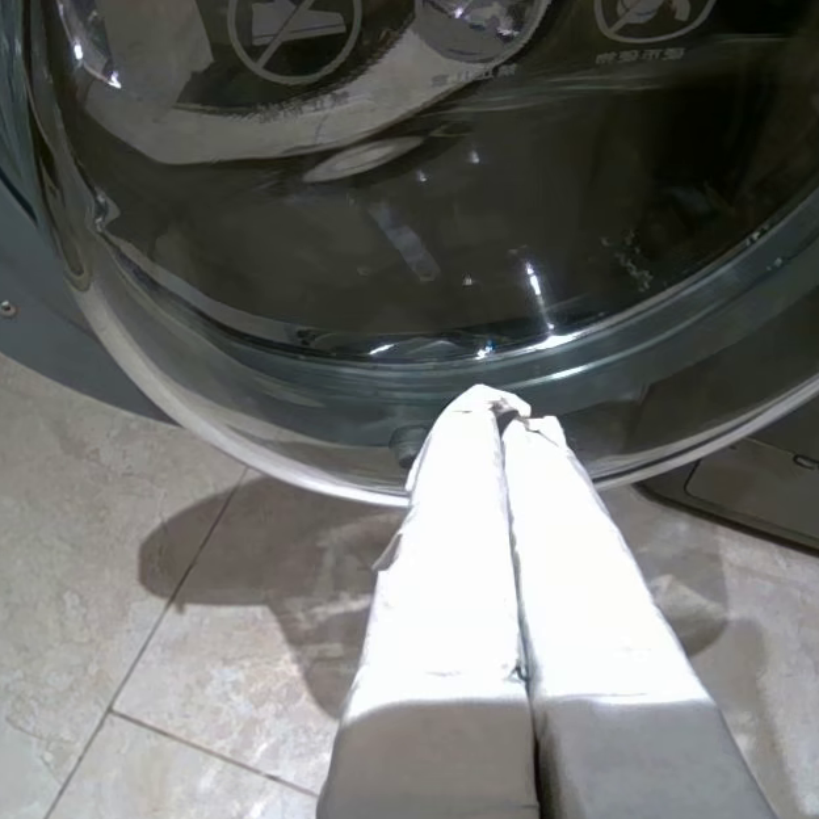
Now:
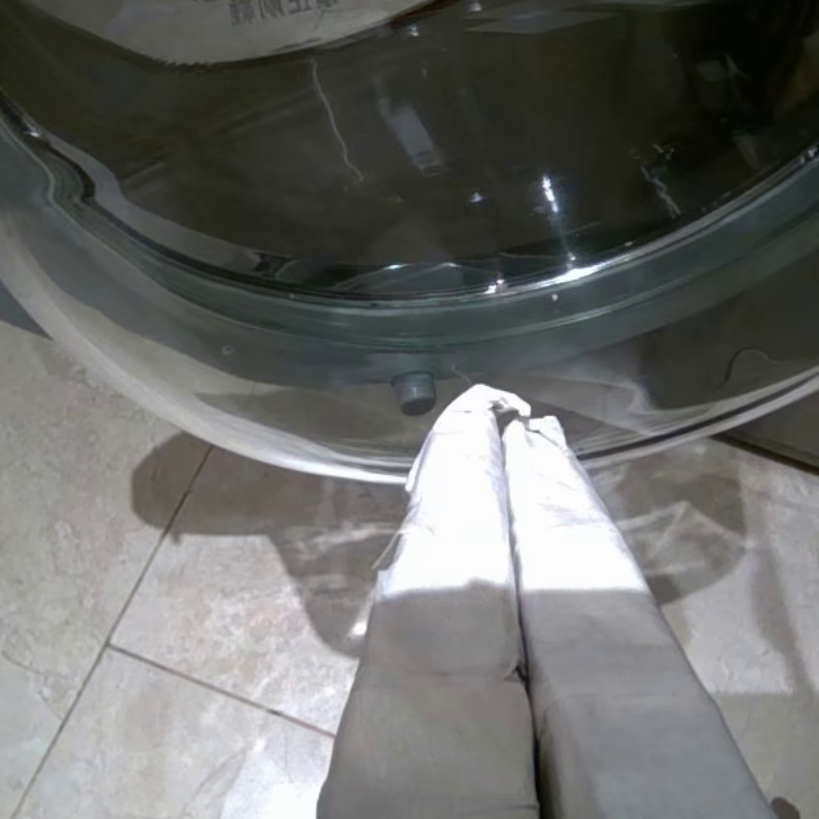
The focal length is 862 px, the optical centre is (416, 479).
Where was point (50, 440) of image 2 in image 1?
[63, 514]
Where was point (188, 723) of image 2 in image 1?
[186, 788]
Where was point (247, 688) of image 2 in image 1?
[245, 753]
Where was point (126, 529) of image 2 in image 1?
[132, 599]
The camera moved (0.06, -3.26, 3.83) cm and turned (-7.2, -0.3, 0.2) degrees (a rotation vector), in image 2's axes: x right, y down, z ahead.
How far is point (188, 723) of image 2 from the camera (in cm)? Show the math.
Same point in image 1: (186, 788)
Lens distortion: small
Corrected for the turn = (186, 788) rotated by (7.2, 0.3, -0.2) degrees = (200, 671)
Disparity in y = 671 - 723 = -52 px
Pixels from centre = 671 - 479 = 192 px
Depth = (focal length * move down - pixels from centre * move ahead) / disparity = (862 * (-3.26) - 192 * 3.83) / (-52) = (-2810.12 - 735.36) / (-52) = -3545.48 / (-52) = 68.2 cm
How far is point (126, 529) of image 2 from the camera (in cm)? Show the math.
Same point in image 1: (132, 599)
Lens distortion: small
Corrected for the turn = (132, 599) rotated by (7.2, 0.3, -0.2) degrees = (140, 491)
Disparity in y = 491 - 529 = -38 px
Pixels from centre = 491 - 479 = 12 px
Depth = (focal length * move down - pixels from centre * move ahead) / disparity = (862 * (-3.26) - 12 * 3.83) / (-38) = (-2810.12 - 45.96) / (-38) = -2856.08 / (-38) = 75.2 cm
